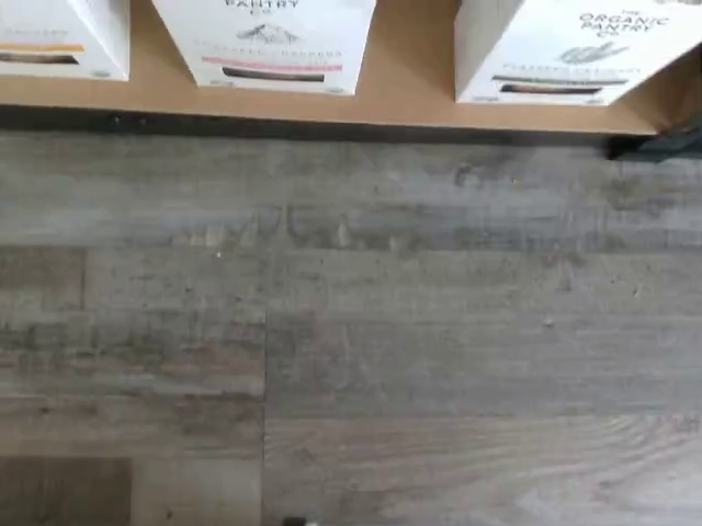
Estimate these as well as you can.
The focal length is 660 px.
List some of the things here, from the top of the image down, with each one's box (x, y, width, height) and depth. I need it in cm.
- brown wooden shelf: [0, 0, 702, 135], 51.4 cm
- white cracker box: [154, 0, 221, 95], 41.1 cm
- white cracker box: [455, 0, 247, 105], 40.5 cm
- white cracker box: [0, 0, 129, 81], 42.6 cm

